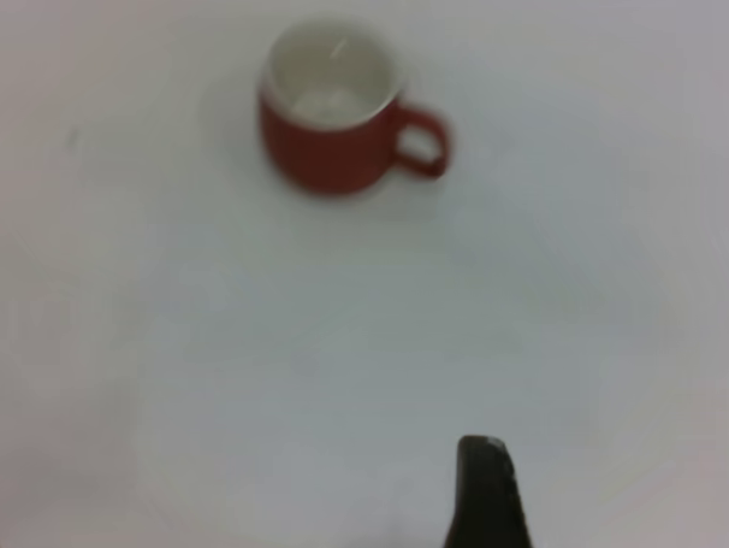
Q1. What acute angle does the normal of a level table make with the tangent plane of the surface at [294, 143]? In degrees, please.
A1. 1 deg

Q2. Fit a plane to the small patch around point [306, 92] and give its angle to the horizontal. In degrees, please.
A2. 79 deg

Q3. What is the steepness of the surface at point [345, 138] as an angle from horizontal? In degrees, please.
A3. 87 deg

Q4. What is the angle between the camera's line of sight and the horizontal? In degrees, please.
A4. 68 deg

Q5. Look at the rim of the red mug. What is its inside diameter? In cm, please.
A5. 7.5 centimetres

